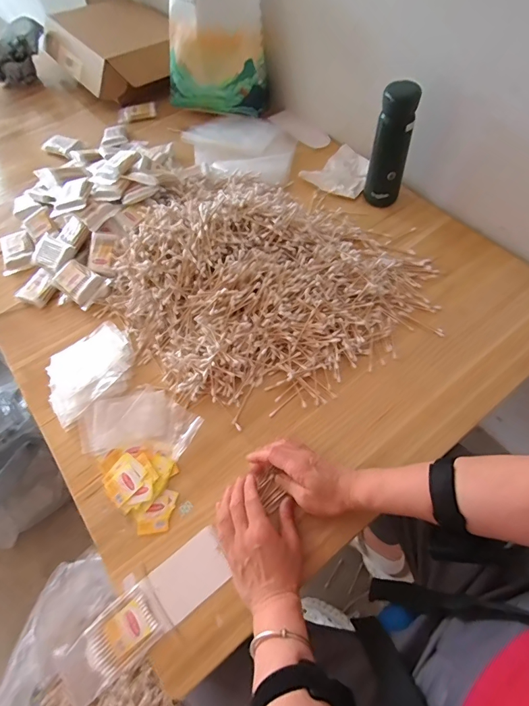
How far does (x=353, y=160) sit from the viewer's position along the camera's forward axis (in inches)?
27.93

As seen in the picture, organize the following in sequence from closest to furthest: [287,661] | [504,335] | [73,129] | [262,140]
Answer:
1. [287,661]
2. [504,335]
3. [262,140]
4. [73,129]

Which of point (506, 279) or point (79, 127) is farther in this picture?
point (79, 127)

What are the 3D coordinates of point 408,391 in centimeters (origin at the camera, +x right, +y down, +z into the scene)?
(19.9, 5.4, 53.0)

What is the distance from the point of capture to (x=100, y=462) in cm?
52.0

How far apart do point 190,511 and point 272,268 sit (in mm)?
356

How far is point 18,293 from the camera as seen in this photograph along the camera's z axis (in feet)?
2.111

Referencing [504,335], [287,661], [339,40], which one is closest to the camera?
[287,661]

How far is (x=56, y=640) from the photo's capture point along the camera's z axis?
72.0 cm

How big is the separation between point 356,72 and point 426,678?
82.9cm

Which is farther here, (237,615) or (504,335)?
(504,335)

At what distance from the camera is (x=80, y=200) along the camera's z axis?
25.29 inches

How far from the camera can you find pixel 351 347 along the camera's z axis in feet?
1.818

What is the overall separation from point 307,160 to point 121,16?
0.729 metres

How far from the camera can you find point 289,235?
609 mm

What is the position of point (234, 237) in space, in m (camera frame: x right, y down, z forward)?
(-0.046, -0.176, 0.588)

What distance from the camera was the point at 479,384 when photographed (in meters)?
0.527

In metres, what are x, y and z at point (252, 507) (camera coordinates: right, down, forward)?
(-0.013, 0.175, 0.436)

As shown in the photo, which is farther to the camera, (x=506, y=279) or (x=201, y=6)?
(x=201, y=6)

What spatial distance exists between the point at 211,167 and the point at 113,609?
2.423ft

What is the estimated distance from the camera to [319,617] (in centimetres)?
76.0

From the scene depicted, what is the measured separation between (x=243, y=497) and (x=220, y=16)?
2.711ft

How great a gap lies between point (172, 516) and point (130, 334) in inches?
11.01
